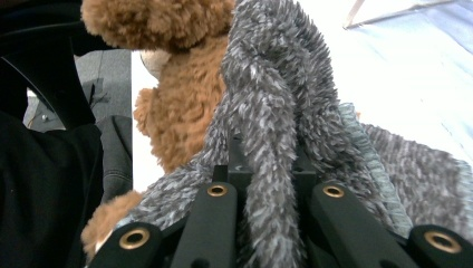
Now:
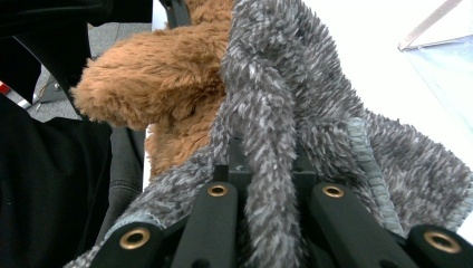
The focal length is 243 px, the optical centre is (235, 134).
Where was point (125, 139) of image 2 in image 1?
[114, 137]
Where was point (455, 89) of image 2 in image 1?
[390, 52]
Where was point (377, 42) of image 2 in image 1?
[325, 25]
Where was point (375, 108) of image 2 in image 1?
hidden
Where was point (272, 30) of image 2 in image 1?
moved
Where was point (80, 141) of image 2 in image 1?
[73, 142]
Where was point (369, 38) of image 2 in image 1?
[319, 22]
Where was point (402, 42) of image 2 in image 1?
[344, 22]
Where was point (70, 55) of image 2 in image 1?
[58, 70]
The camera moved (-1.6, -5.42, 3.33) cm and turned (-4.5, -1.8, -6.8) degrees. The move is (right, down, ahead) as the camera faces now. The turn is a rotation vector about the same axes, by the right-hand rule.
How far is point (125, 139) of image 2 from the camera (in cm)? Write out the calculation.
Same point in image 1: (114, 137)
Lens distortion: small
Corrected for the turn = (114, 137) rotated by (4.5, 1.8, 6.8) degrees = (124, 104)
Shift in y = 104 - 139 = -35 px
Pixels from centre = 104 - 134 = -30 px
Depth = (focal length * move down - pixels from centre * move ahead) / shift = (243 * (-5.42) - (-30) * 3.33) / (-35) = (-1317.06 - (-99.9)) / (-35) = -1217.16 / (-35) = 34.8 cm
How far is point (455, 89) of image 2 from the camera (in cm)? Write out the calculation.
Same point in image 1: (390, 52)
Lens distortion: small
Corrected for the turn = (390, 52) rotated by (4.5, 1.8, 6.8) degrees = (416, 49)
Shift in y = 49 - 89 = -40 px
Pixels from centre = 49 - 134 = -85 px
Depth = (focal length * move down - pixels from centre * move ahead) / shift = (243 * (-5.42) - (-85) * 3.33) / (-40) = (-1317.06 - (-283.05)) / (-40) = -1034.01 / (-40) = 25.9 cm
